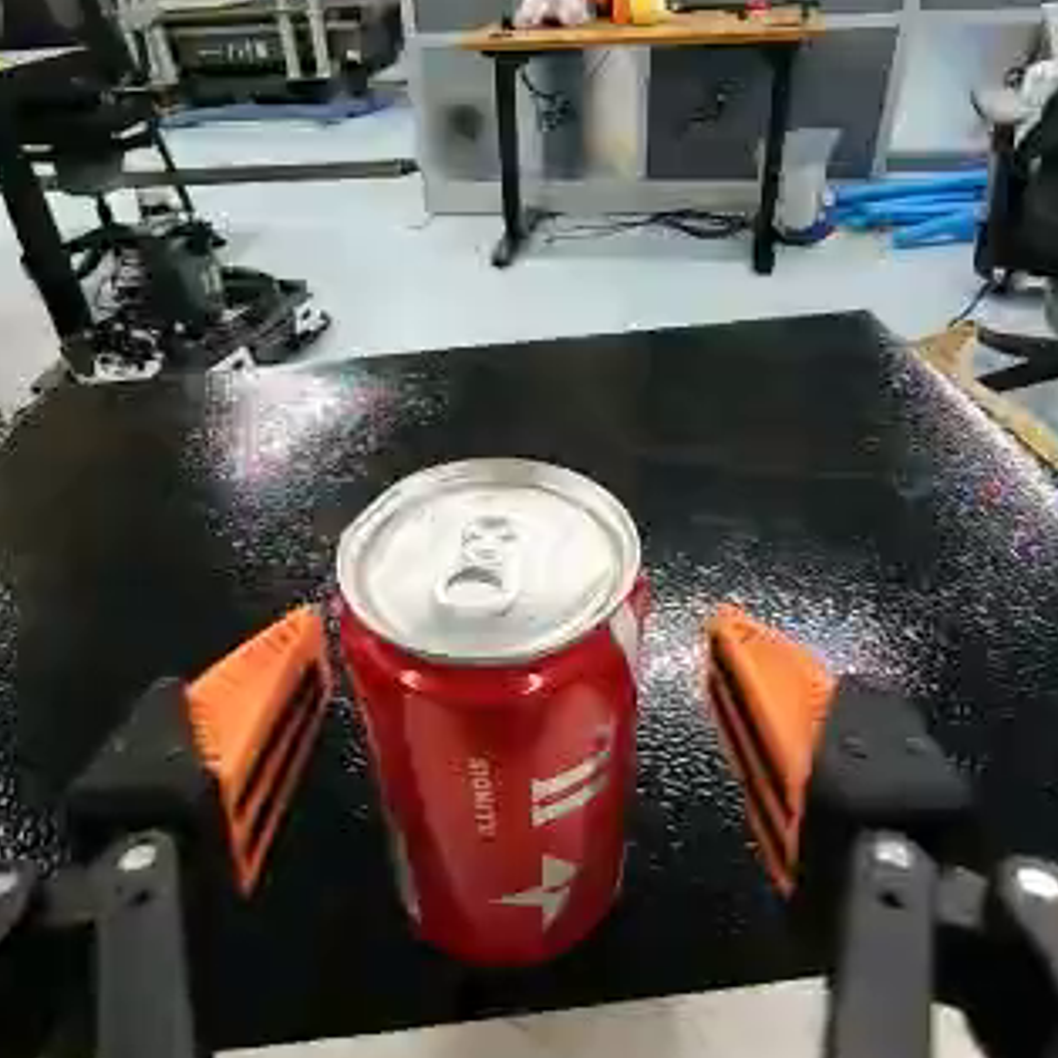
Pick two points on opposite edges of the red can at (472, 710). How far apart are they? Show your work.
Actual size ≈ 5.0 cm
Edges: (362, 710), (635, 710)
Apparent size = 635 - 362 = 273 px
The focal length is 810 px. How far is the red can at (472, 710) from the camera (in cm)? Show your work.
Depth = focal length × actual size / apparent size = 810 × 5.0 / 273 = 14.8 cm
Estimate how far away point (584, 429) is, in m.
0.376
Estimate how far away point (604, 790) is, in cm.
15.7
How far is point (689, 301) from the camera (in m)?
2.481
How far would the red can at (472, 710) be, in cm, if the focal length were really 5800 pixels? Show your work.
Depth = focal length × actual size / apparent size = 5800 × 5.0 / 273 = 106.2 cm
